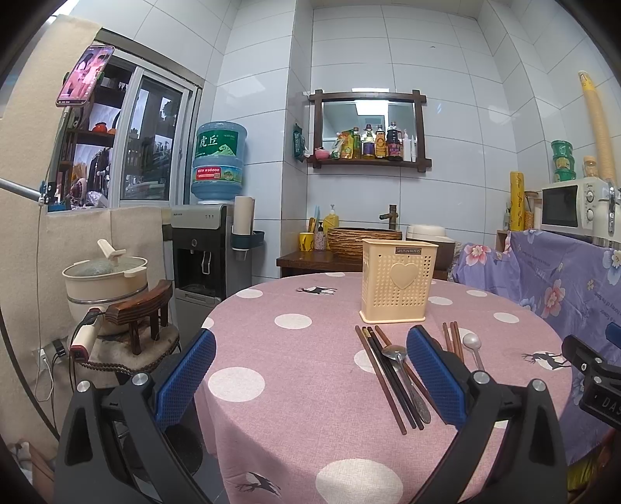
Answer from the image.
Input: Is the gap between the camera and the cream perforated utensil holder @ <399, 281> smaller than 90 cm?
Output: yes
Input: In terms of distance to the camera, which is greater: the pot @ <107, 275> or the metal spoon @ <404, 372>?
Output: the pot
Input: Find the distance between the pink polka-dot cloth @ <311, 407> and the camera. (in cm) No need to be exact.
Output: 22 cm
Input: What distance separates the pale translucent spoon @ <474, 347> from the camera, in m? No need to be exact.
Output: 0.31 m
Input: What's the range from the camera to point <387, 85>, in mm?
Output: 1253 mm
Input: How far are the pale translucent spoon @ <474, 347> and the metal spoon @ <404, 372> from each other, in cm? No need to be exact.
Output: 15 cm
